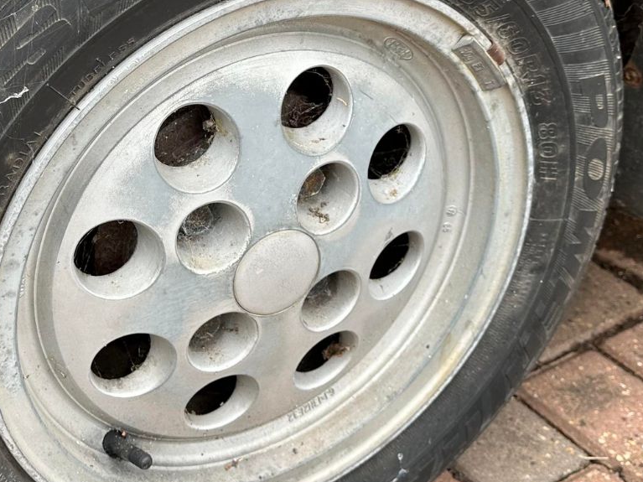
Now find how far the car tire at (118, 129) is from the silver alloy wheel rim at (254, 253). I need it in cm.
11.5
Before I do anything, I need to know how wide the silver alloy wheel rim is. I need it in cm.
34.1
